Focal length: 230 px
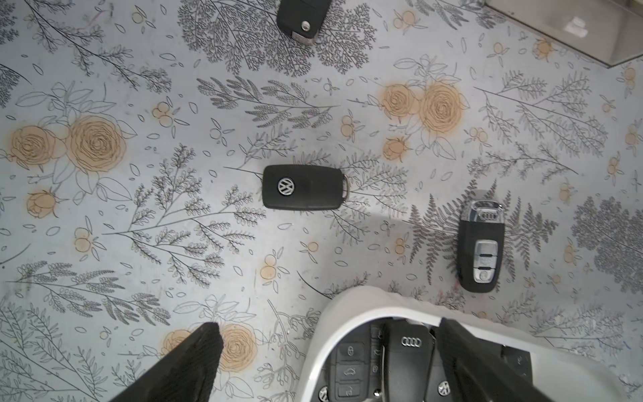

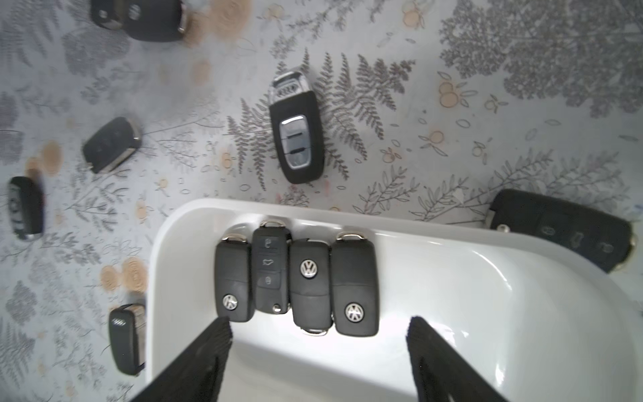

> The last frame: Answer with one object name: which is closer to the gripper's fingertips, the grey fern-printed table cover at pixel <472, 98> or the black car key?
The black car key
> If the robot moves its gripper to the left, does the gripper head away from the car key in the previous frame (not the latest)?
No
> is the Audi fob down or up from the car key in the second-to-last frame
Down
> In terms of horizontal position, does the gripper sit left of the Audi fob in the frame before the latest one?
Yes
